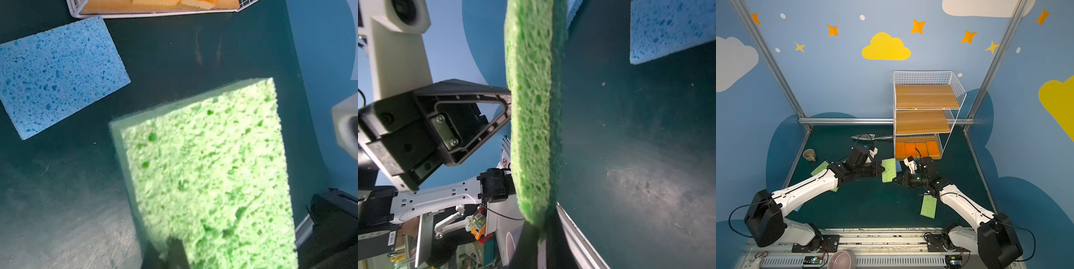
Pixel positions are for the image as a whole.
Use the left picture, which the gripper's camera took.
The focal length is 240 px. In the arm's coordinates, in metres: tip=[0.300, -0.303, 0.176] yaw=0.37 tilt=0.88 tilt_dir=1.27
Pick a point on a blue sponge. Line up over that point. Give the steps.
Blue sponge: pixel (51, 75)
Going straight down, the gripper lands at: (56, 193)
Gap right in the picture ≈ -0.015 m
Gap up in the picture ≈ 0.097 m
Picture right, in the arm's axes = (cos(yaw), sin(yaw)) = (cos(0.37), sin(0.37)) = (0.932, 0.362)
Picture up, in the arm's axes = (-sin(yaw), cos(yaw)) = (-0.362, 0.932)
Move = gap right · picture right + gap up · picture up = -0.015 · (0.932, 0.362) + 0.097 · (-0.362, 0.932) = (-0.049, 0.085) m
Goal = tip + move = (0.300, -0.303) + (-0.049, 0.085) = (0.251, -0.218) m
Length of the move = √((-0.049)² + 0.085²) = 0.098 m
Lined up to begin with (within 0.02 m)? 0.098 ≥ 0.02, so no
